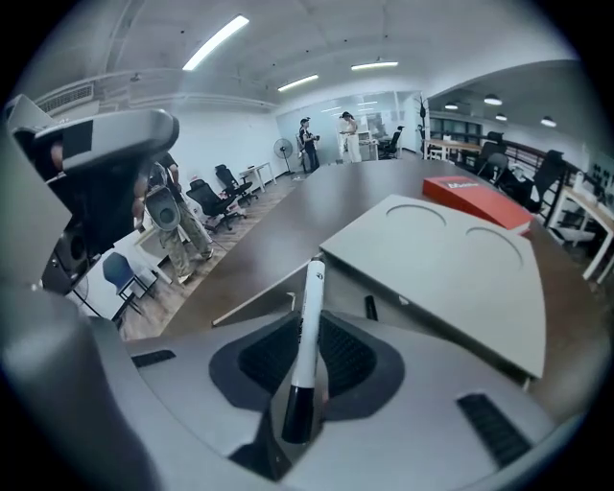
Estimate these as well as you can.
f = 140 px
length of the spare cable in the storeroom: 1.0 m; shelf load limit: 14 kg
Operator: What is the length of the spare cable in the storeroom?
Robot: 1.0 m
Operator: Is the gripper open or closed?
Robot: Closed on a marker
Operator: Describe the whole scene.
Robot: A gripper holds a white and black marker over a dark table, with a pale grey panel-like object and a red box on the table. Behind it is a bright office with desks, office chairs, a standing fan and ceiling lights. A few people are standing in the room.
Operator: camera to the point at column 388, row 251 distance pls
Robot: 0.4 ft.
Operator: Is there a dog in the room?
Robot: No
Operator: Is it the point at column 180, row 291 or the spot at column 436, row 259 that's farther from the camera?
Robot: The point at column 180, row 291.
